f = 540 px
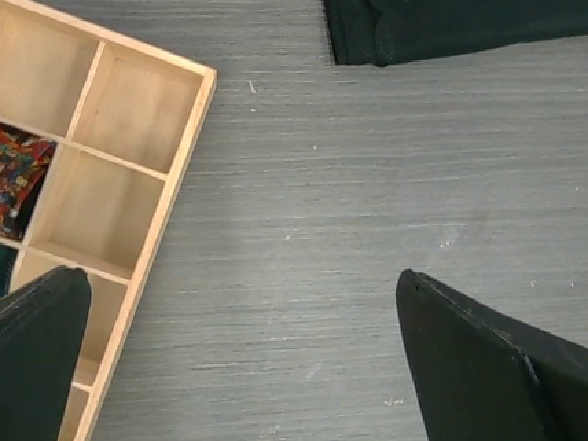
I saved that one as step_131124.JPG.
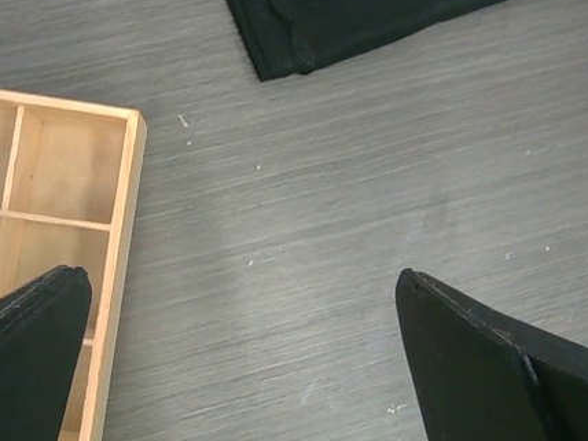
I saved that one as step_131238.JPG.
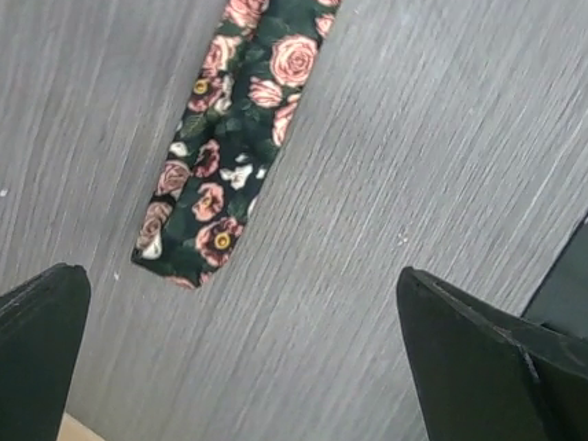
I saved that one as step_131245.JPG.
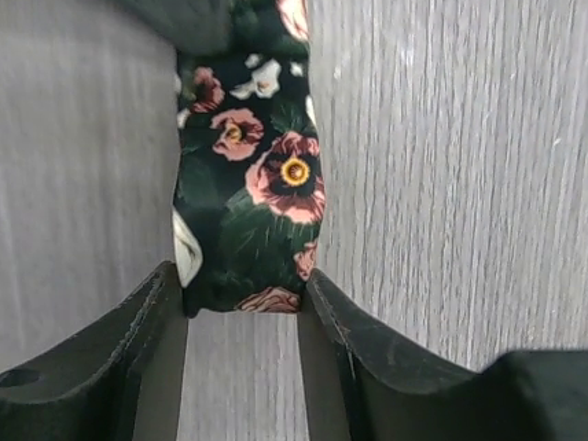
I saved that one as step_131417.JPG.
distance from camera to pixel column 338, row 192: 0.179 meters.
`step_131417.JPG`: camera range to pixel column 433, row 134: 0.177 meters.
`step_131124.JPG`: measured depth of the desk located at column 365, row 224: 0.431 meters.
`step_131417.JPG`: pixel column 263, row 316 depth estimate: 0.185 meters.
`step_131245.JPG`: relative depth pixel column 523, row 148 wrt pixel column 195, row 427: -0.043 meters.
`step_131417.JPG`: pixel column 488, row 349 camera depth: 0.197 meters.
